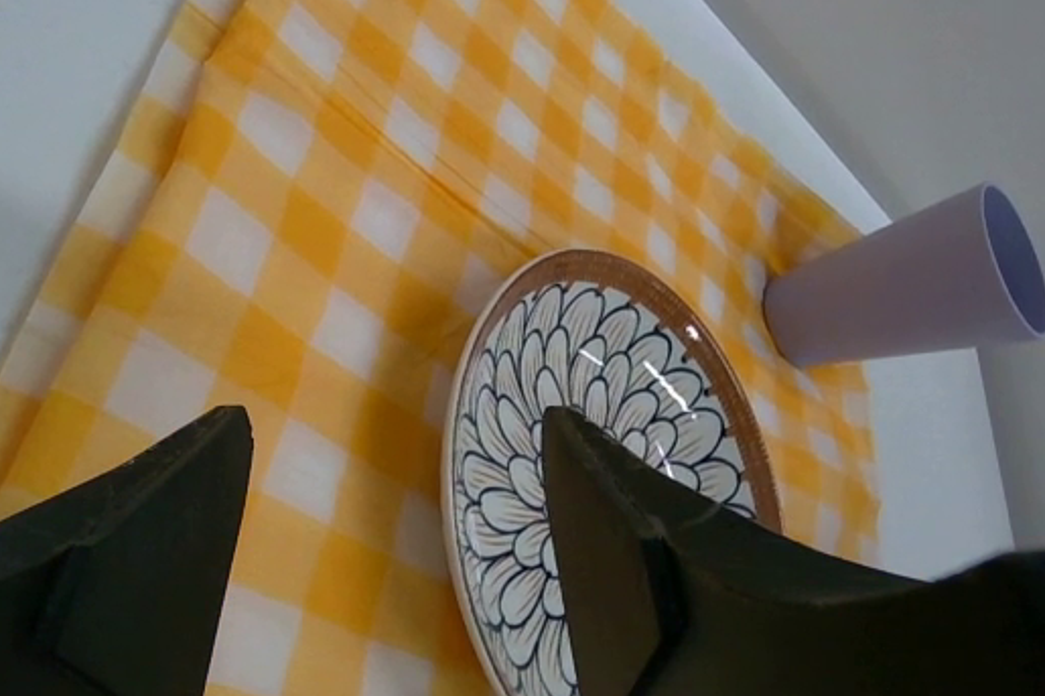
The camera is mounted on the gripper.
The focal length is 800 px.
The answer for where the plate @ (583, 329) is vertically in the image relative to the cloth @ (429, 110) is down.
For the cup to be centred across the width of the image, it must move to the left.
From the camera's view, relative to the cup, the cloth @ (429, 110) is on the left.
With the cup as the reference, the plate @ (583, 329) lies to the left in the picture.
